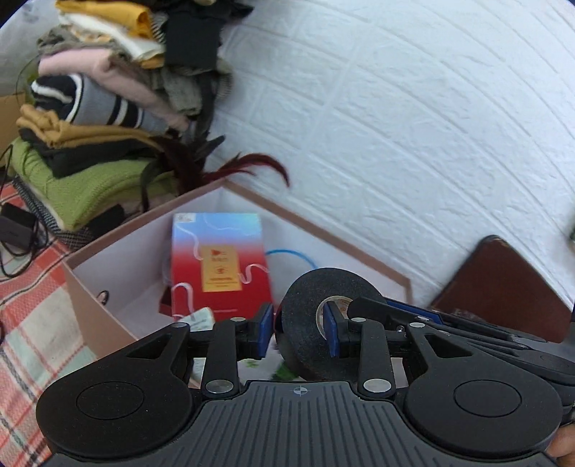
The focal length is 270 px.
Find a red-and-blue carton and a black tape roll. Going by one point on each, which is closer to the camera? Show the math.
Red-and-blue carton: pixel (219, 262), depth ~ 26.7 cm
Black tape roll: pixel (305, 319), depth ~ 14.1 cm
Compare the depths: 14.1 < 26.7
Answer: black tape roll
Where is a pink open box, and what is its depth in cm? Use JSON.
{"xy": [323, 233], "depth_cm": 35.9}
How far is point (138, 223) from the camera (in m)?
0.22
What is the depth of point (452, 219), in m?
0.38
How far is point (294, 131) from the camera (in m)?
0.38
